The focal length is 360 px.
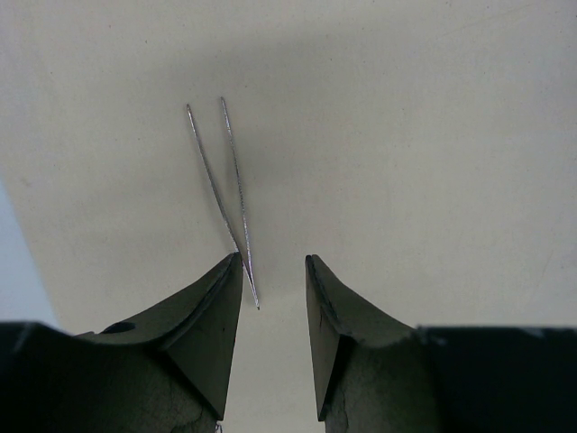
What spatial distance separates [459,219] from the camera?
9.80 inches

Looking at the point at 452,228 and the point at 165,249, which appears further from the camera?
the point at 452,228

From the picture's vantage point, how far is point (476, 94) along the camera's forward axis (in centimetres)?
22.3

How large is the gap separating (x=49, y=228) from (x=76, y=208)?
0.022 m

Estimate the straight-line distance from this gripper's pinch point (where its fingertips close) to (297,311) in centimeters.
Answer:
11.7

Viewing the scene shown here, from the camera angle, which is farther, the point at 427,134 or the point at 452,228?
the point at 452,228

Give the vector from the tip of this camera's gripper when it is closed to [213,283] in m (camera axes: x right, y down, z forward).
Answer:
(-0.017, 0.002, -0.044)

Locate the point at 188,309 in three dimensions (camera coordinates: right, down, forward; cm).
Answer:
(-2.4, 2.2, 8.6)

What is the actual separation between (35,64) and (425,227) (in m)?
0.256

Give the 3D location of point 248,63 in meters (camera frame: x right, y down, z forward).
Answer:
(-0.022, -0.089, 0.201)

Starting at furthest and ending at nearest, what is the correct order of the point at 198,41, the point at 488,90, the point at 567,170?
the point at 567,170 → the point at 488,90 → the point at 198,41

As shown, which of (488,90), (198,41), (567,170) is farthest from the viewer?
(567,170)

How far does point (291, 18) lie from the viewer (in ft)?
0.645

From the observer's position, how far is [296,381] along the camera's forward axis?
27.4 cm

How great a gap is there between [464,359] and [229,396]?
0.275 metres

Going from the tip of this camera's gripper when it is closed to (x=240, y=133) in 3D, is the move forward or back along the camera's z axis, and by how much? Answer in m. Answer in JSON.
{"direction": "forward", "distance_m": 0.063}

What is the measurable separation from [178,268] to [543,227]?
26.3 centimetres

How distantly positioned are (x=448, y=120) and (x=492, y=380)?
22.7 centimetres

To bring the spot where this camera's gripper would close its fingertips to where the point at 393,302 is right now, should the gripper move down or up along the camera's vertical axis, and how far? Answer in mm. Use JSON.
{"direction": "down", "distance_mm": 44}

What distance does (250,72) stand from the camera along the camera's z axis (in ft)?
0.665

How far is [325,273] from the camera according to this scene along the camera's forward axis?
0.115 meters

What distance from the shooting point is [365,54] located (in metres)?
0.207

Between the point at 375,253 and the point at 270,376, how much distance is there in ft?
0.403

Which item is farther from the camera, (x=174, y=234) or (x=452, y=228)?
(x=452, y=228)

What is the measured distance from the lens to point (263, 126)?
8.39 inches

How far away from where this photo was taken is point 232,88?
8.04 inches

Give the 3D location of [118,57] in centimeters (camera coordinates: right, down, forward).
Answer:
(-9.2, -8.9, 19.2)
